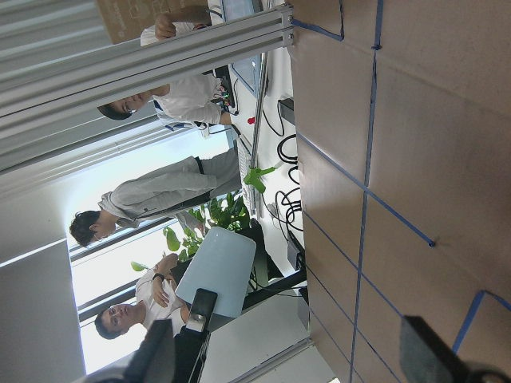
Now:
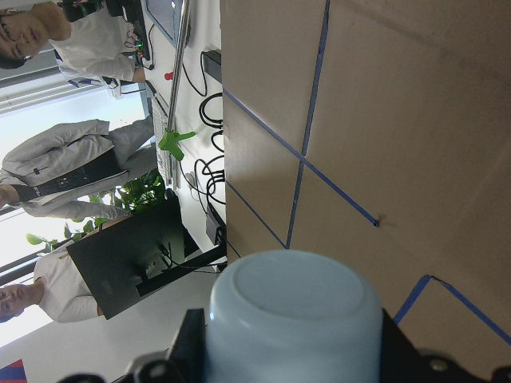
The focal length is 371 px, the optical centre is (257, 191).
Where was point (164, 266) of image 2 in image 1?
[250, 289]
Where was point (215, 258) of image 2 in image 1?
[297, 282]
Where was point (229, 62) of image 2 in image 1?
[300, 109]
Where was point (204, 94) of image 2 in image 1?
[282, 135]
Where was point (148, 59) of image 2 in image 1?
[233, 106]
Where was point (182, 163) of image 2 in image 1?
[264, 195]
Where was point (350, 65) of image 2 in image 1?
[397, 112]
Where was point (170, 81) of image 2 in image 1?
[252, 125]
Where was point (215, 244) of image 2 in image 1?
[296, 269]
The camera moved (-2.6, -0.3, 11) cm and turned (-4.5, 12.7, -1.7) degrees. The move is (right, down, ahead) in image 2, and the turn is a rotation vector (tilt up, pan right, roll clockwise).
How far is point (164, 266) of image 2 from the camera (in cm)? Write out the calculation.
Match in image 1: (250, 289)
Lens distortion: small
Without the rotation = (250, 289) rotated by (4.5, -12.7, 1.7) degrees = (164, 259)
Parallax in y = 259 − 266 = -7 px, too small to triangulate
Estimated depth ≈ 123.5 cm
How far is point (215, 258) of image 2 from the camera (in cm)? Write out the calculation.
Match in image 1: (297, 282)
Lens distortion: small
Without the rotation = (297, 282) rotated by (4.5, -12.7, 1.7) degrees = (212, 252)
Parallax in y = 252 − 258 = -6 px, too small to triangulate
Estimated depth ≈ 121.7 cm
